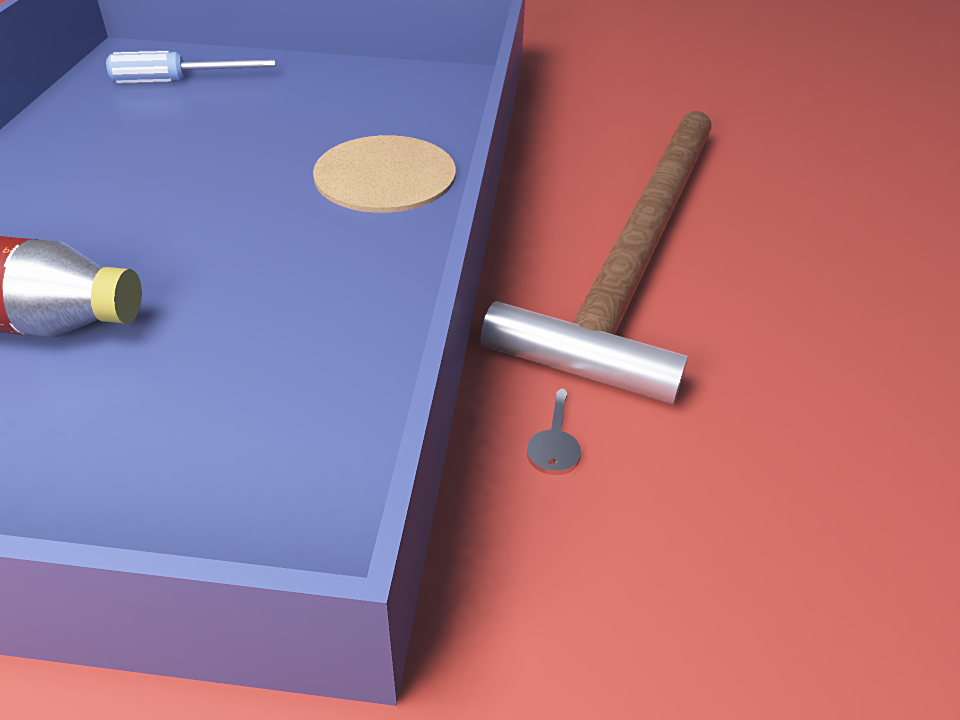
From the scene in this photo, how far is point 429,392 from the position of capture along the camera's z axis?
0.336 meters

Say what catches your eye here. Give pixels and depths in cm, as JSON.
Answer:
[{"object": "key", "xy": [554, 445], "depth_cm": 41.1}, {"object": "screwdriver", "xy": [165, 66], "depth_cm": 68.9}]

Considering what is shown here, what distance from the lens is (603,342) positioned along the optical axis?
435 mm

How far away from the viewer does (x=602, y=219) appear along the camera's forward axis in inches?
22.44

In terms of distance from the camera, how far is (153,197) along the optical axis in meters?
0.571

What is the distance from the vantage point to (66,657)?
32.1cm

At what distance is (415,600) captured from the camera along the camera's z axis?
34.3 centimetres

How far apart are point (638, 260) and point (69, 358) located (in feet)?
1.086

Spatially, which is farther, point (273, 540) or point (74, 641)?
point (273, 540)

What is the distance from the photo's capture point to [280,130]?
2.122ft

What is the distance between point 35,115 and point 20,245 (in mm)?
280

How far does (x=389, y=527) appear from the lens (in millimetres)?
286

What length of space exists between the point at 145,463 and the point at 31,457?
0.056 meters

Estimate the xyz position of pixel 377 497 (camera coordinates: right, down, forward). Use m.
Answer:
(-0.048, 0.065, 0.385)

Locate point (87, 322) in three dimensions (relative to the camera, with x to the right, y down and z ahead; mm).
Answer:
(-215, -21, 448)

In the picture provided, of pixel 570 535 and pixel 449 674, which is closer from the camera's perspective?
pixel 449 674

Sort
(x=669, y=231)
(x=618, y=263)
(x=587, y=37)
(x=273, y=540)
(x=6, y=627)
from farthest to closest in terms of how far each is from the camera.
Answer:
(x=587, y=37) > (x=669, y=231) > (x=618, y=263) > (x=273, y=540) > (x=6, y=627)

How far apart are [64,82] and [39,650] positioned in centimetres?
54.9
